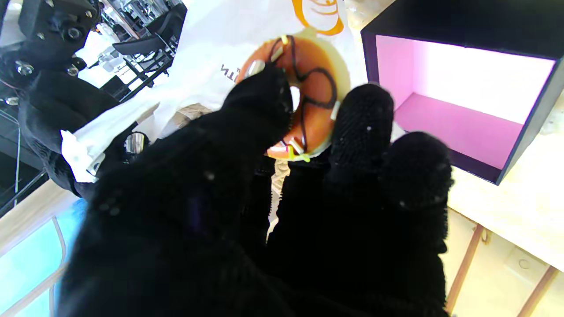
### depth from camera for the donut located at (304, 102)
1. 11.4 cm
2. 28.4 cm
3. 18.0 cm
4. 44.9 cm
1. 11.4 cm

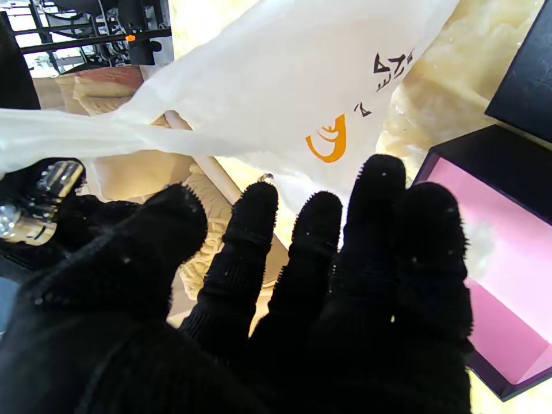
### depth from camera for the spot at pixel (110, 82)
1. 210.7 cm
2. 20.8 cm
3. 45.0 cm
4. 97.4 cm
4. 97.4 cm

